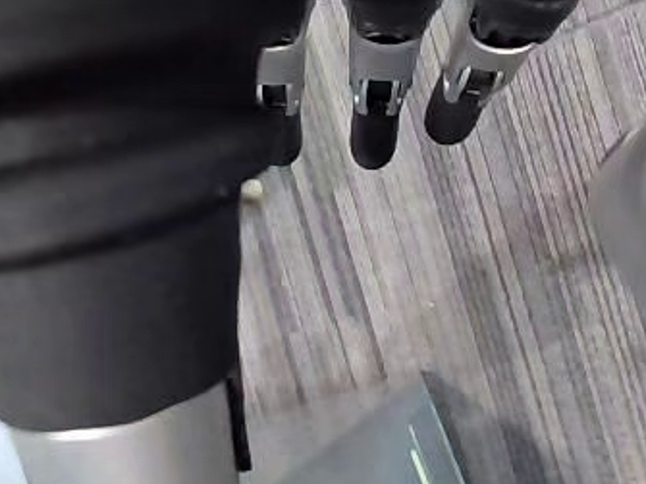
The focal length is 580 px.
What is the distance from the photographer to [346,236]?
64.0 cm

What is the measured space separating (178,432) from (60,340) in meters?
0.02

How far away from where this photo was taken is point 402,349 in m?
0.62

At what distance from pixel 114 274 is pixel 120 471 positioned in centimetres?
2.2

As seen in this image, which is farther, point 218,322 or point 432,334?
point 432,334

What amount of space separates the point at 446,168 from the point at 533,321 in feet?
0.57

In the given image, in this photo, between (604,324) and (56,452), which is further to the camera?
(604,324)

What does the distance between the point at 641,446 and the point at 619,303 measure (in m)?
0.13

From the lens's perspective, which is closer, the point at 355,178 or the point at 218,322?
the point at 218,322

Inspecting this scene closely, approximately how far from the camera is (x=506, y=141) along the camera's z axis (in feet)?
1.94

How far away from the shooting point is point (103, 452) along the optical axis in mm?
61

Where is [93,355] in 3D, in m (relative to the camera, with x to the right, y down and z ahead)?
(-0.024, 0.012, 0.059)

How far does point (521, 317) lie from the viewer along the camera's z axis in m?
0.58

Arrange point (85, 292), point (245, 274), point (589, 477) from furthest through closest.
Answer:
1. point (245, 274)
2. point (589, 477)
3. point (85, 292)

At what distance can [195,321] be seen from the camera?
0.207ft

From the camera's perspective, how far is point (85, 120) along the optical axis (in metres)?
0.05

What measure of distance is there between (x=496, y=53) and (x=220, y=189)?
0.11 meters

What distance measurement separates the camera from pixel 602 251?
562 mm

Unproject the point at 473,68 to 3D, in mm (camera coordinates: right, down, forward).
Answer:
(39, -44, 160)

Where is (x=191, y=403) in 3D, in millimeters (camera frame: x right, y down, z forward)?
(-15, 18, 64)

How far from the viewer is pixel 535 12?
0.13 meters

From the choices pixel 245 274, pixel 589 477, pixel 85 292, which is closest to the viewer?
pixel 85 292

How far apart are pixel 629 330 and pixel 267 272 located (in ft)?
1.21
